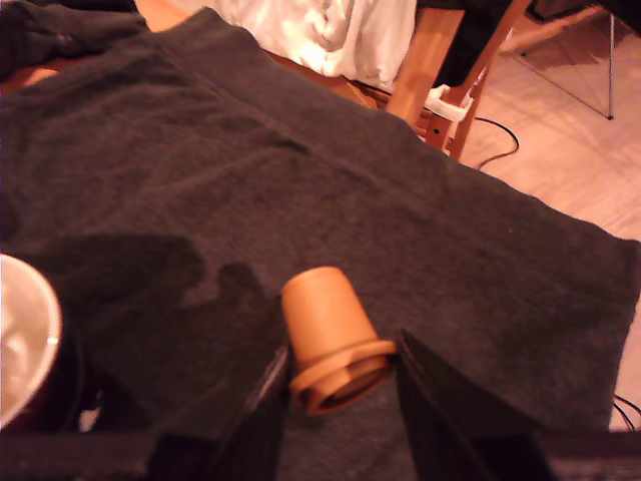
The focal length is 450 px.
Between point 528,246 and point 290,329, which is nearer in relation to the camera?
point 290,329

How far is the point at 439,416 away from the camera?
0.09 metres

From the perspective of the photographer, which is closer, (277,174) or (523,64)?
(277,174)

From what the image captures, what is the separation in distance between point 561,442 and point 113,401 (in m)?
0.22

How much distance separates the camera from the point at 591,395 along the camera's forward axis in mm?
239

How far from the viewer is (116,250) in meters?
0.27

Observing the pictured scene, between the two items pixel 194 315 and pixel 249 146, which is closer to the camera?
pixel 194 315

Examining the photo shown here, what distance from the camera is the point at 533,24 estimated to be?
1.86m

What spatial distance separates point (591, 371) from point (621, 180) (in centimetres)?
141.2

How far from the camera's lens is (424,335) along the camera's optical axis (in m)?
0.26

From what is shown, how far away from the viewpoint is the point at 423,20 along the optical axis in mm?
434

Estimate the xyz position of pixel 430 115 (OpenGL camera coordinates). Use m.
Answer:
(0.201, 0.243, -0.856)

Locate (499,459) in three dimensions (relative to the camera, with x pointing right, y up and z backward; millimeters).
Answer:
(24, -30, -62)

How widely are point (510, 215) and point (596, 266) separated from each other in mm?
61

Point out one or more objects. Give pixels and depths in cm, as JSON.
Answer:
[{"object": "coffee cup", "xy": [25, 336], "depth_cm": 19.8}]

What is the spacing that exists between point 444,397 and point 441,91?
792 mm

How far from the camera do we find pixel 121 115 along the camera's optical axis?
1.085 feet

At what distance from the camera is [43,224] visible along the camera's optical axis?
27.4cm
